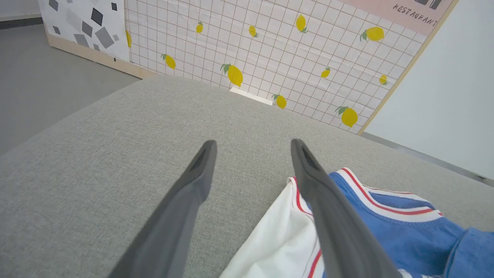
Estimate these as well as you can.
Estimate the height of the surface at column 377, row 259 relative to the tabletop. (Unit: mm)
Relative to the tabletop, the height of the surface at column 377, row 259 is 137 mm.
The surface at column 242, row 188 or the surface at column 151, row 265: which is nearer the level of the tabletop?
The one that's lower is the surface at column 242, row 188.
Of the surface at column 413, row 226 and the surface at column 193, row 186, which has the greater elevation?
Of the surface at column 413, row 226 and the surface at column 193, row 186, the surface at column 193, row 186 is higher.
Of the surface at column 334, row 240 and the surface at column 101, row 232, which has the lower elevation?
Of the surface at column 334, row 240 and the surface at column 101, row 232, the surface at column 101, row 232 is lower.
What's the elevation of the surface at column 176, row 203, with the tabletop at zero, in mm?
The surface at column 176, row 203 is 121 mm above the tabletop.
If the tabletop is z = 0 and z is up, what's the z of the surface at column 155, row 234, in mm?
The surface at column 155, row 234 is 123 mm above the tabletop.
